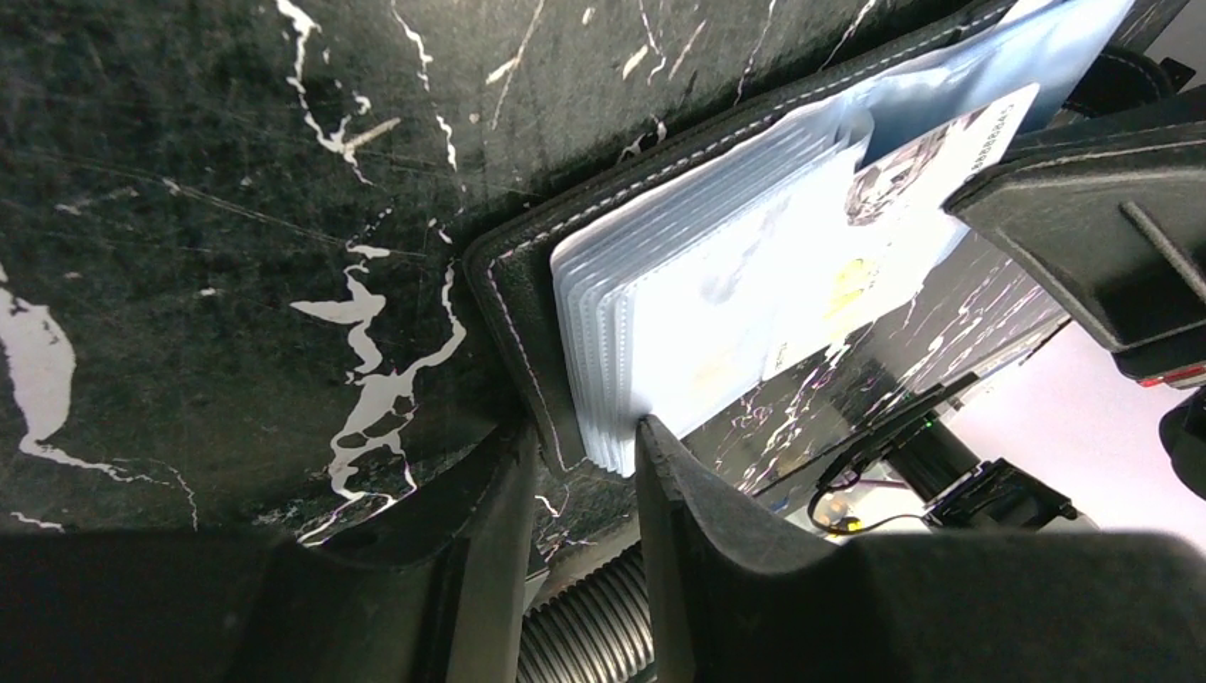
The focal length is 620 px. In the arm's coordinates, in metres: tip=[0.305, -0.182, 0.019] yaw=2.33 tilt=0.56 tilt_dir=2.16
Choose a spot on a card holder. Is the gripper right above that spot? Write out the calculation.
Card holder: at (508, 273)
Where the gripper would land: (582, 420)
Gap right in the picture ≈ -0.012 m
Gap up in the picture ≈ 0.058 m
Picture right, in the arm's axes = (cos(yaw), sin(yaw)) = (cos(2.33), sin(2.33)) = (-0.688, 0.725)
Picture up, in the arm's axes = (-sin(yaw), cos(yaw)) = (-0.725, -0.688)
Move = gap right × picture right + gap up × picture up = -0.012 × (-0.688, 0.725) + 0.058 × (-0.725, -0.688) = (-0.034, -0.049) m
New position = tip + move = (0.305, -0.182) + (-0.034, -0.049) = (0.271, -0.231) m
Distance to move = √((-0.034)² + (-0.049)²) = 0.060 m
Lined up (within 0.02 m)? 0.060 ≥ 0.02, so no
